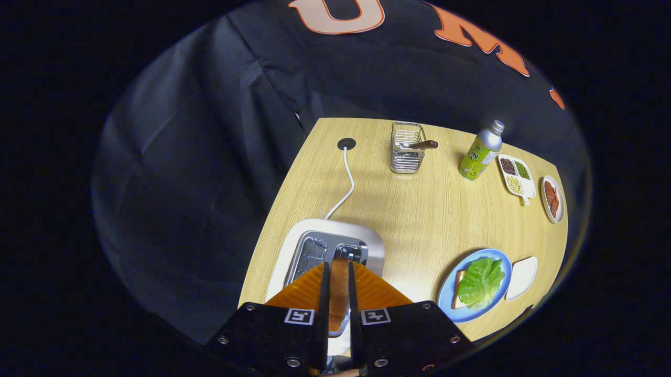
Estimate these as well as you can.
> In this image, is the toaster at 320,251 over 10 cm away from the camera?
yes
> So how far away from us is the blue plate at 448,301 in this picture?
approximately 22.9 cm
> How far is pixel 297,173 from me, looking through this camera?
approximately 49.0 cm
> Would you say pixel 376,110 or pixel 407,78 is farther from the camera?
pixel 376,110
